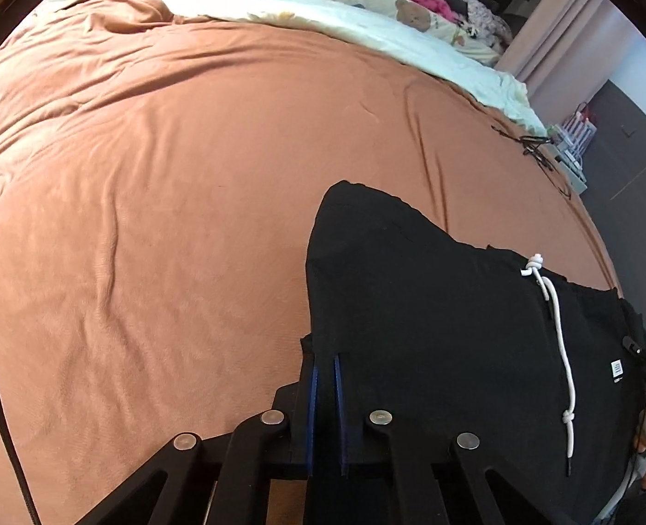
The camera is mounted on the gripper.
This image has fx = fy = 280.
Operator: Estimate, in the real 3D scene, the distance from the spot at (215, 408) to the spot at (249, 400). Give it in mm. Number only.
Robot: 20
Operator: Compute the norm of the vector from the spot at (505, 187) to the spot at (233, 226). Give it in mm. Number only.
Robot: 435
Operator: I want to know how far the spot at (215, 408) is from the camera. Give it in mm. Number only.
Robot: 133
Operator: I'm trying to tell which is farther from the camera, the spot at (275, 337) or the spot at (233, 226).
Robot: spot at (233, 226)
